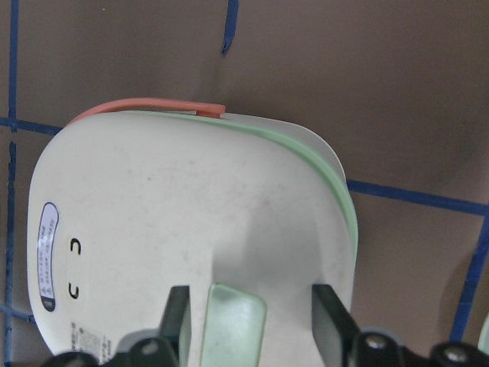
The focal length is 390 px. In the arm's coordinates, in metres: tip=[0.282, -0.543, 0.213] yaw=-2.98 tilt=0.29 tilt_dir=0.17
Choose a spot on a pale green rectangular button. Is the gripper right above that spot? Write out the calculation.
Pale green rectangular button: pixel (234, 327)
Spot straight below the gripper: (264, 282)
Error right in the image ≈ -0.014 m
Error up in the image ≈ -0.022 m
Image right, in the arm's axes = (cos(yaw), sin(yaw)) = (cos(-2.98), sin(-2.98)) = (-0.987, -0.161)
Image up, in the arm's axes = (-sin(yaw), cos(yaw)) = (0.161, -0.987)
Move = error right × image right + error up × image up = -0.014 × (-0.987, -0.161) + (-0.022) × (0.161, -0.987) = (0.010, 0.024) m
New position = tip + move = (0.282, -0.543) + (0.010, 0.024) = (0.292, -0.519) m
Length of the move = √(0.010² + 0.024²) = 0.026 m
Lined up (within 0.02 m)? 0.026 ≥ 0.02, so no
